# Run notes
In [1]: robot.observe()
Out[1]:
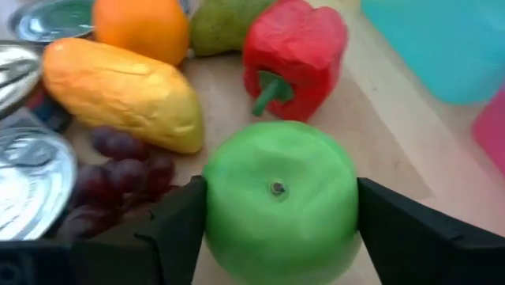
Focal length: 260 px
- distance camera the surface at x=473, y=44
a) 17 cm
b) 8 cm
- a)
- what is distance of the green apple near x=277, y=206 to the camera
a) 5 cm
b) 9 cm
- b)
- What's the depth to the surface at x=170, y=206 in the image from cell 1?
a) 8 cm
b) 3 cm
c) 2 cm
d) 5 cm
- a)
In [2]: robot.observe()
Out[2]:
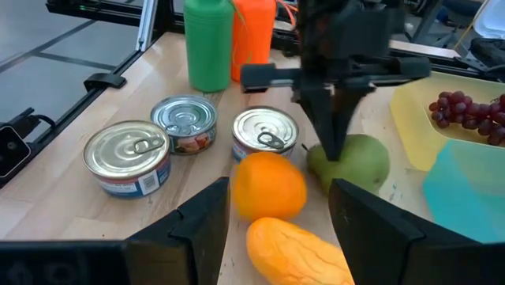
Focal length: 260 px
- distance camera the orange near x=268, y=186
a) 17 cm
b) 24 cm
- b)
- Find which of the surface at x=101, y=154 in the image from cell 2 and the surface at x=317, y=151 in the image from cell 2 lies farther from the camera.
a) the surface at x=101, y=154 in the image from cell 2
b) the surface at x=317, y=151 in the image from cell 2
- b)
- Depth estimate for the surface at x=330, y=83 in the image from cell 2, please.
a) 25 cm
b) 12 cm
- a)
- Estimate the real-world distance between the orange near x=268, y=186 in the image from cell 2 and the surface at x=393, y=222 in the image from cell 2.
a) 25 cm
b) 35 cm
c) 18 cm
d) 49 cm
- c)
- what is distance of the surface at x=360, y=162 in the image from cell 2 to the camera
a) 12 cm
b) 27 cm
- b)
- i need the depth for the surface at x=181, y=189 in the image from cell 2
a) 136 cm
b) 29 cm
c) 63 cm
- b)
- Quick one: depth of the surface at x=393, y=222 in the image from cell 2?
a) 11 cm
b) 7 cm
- b)
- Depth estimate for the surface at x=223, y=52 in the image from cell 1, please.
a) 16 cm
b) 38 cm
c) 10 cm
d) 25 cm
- d)
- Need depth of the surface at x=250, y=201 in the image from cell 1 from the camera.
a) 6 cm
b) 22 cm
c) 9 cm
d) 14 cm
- c)
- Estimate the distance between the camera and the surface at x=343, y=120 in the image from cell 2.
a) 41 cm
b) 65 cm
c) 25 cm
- c)
